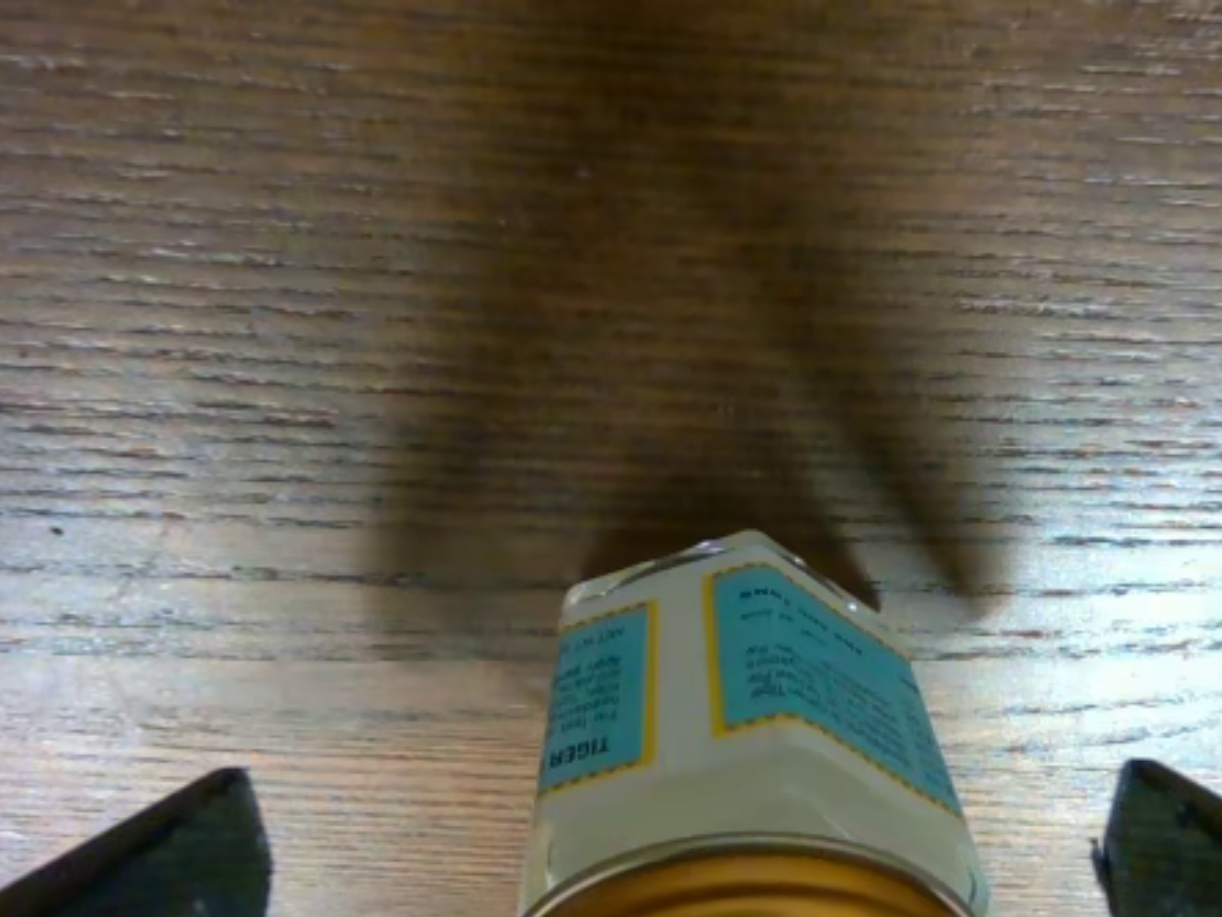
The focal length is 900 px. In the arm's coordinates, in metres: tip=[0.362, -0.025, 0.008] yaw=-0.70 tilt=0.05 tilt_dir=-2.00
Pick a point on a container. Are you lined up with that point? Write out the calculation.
Container: pixel (755, 855)
Where the gripper would land: (685, 692)
Offset right in the picture ≈ 0.005 m
Offset up in the picture ≈ 0.024 m, after correcting for the viewing angle (in raw pixels, the point is below the landing spot)
Picture right, in the arm's axes = (cos(yaw), sin(yaw)) = (cos(-0.70), sin(-0.70)) = (0.765, -0.644)
Picture up, in the arm's axes = (-sin(yaw), cos(yaw)) = (0.644, 0.765)
Move = offset right × picture right + offset up × picture up = 0.005 × (0.765, -0.644) + 0.024 × (0.644, 0.765) = (0.019, 0.015) m
Target = tip + move = (0.362, -0.025) + (0.019, 0.015) = (0.381, -0.010) m
Length of the move = √(0.019² + 0.015²) = 0.024 m
Lined up (within 0.02 m)? 0.024 ≥ 0.02, so no
